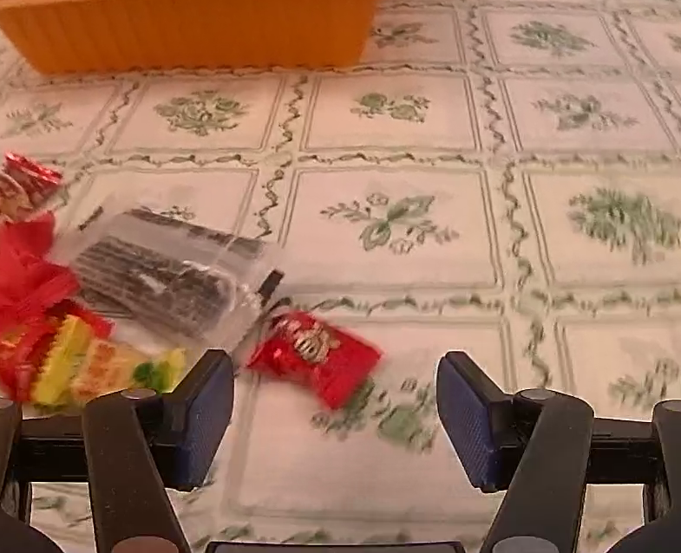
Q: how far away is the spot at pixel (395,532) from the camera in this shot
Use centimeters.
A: 17.1 centimeters
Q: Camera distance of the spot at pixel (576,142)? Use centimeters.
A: 29.3 centimeters
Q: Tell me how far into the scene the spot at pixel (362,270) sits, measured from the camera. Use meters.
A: 0.244 meters
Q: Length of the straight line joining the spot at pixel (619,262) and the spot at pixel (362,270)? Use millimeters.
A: 100 millimeters
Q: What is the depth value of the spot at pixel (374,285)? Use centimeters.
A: 23.7 centimeters
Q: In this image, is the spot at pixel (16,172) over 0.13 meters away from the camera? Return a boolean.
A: True
